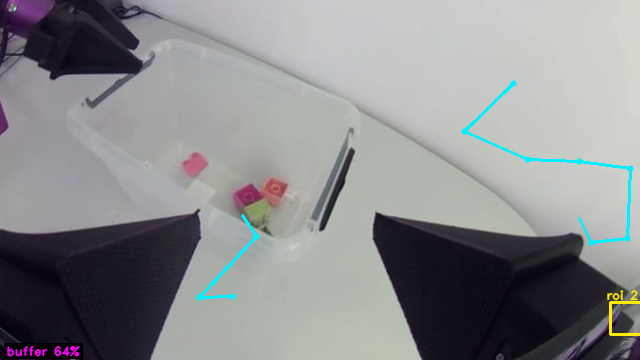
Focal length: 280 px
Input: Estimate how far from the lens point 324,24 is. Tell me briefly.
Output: Approximately 50.2 cm.
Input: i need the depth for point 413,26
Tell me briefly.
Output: 42.7 cm, roughly.
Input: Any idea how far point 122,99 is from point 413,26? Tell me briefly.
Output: 47.5 cm or so.
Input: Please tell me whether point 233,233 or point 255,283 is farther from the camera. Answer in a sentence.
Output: That would be point 255,283.
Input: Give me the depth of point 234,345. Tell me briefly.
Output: 28.4 cm or so.
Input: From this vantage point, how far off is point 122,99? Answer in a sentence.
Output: It's roughly 27.8 cm from the lens.
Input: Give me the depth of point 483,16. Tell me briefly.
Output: Close to 35.2 cm.
